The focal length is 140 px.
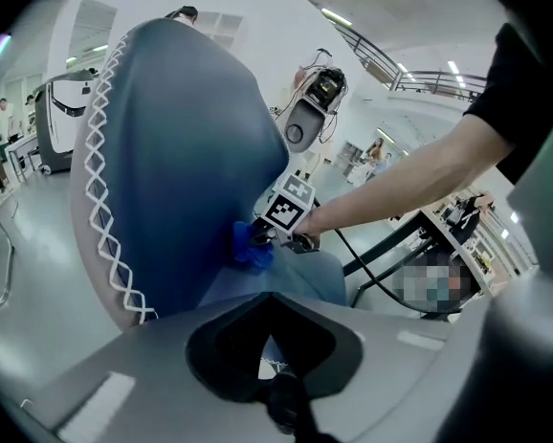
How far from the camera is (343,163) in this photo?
4838 millimetres

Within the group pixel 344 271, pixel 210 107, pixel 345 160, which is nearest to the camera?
pixel 210 107

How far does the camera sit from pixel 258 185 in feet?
1.22

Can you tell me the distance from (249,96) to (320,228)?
28.9 centimetres

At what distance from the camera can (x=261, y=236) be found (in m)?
0.32

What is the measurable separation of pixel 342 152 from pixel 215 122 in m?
5.58

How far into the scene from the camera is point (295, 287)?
389 millimetres

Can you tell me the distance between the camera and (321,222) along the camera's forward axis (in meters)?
0.28

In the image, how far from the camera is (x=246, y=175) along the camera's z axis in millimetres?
300

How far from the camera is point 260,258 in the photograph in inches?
14.45

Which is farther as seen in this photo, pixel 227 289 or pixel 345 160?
pixel 345 160

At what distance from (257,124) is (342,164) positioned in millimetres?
5556

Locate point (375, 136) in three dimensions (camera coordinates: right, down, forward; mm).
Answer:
(3704, -3209, 4392)

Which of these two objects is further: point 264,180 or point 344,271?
point 344,271

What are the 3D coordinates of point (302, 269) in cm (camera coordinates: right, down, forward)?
(8.3, 15.0, 43.5)

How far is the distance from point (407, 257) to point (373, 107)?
5.30 m

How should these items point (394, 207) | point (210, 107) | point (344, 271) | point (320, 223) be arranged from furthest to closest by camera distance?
point (344, 271)
point (320, 223)
point (394, 207)
point (210, 107)

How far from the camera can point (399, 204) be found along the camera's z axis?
199 mm

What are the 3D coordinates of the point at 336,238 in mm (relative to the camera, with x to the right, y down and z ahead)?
(657, 187, 1517)

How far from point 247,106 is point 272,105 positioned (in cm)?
196.3

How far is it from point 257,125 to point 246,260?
0.32 metres

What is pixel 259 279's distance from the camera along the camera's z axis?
37.2 centimetres
